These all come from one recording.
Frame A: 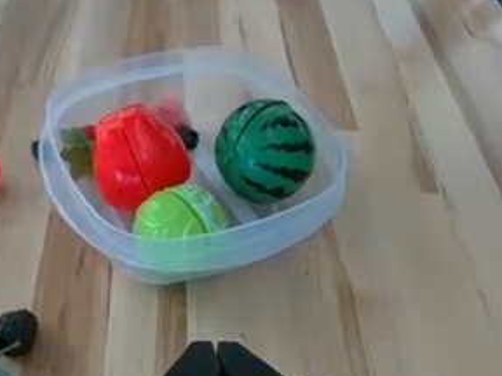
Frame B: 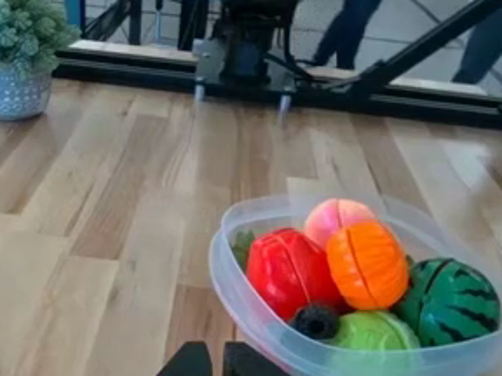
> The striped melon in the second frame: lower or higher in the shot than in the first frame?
lower
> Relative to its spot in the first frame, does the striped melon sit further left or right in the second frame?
right
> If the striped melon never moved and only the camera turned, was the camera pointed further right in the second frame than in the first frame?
no
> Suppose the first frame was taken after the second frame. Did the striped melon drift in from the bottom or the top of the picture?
the bottom
